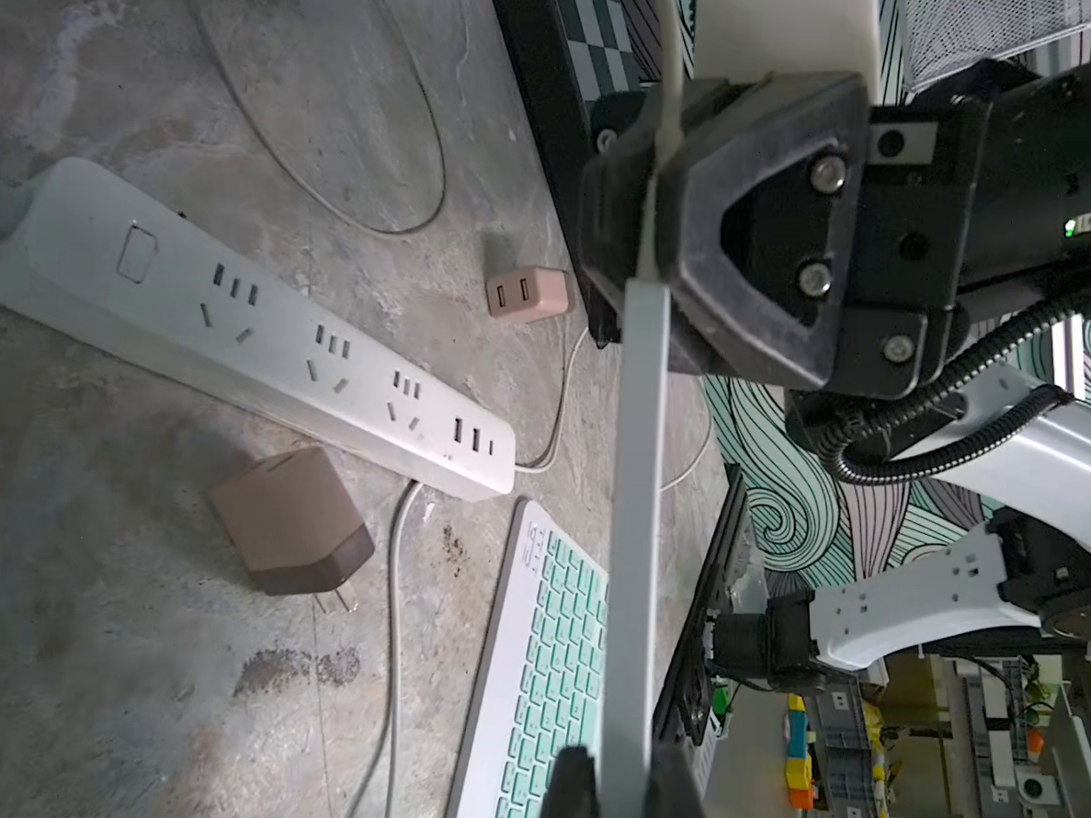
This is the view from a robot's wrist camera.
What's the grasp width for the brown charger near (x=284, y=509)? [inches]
The real width of the brown charger near (x=284, y=509) is roughly 1.8 in.
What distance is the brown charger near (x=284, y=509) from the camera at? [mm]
The distance from the camera to the brown charger near (x=284, y=509) is 213 mm.
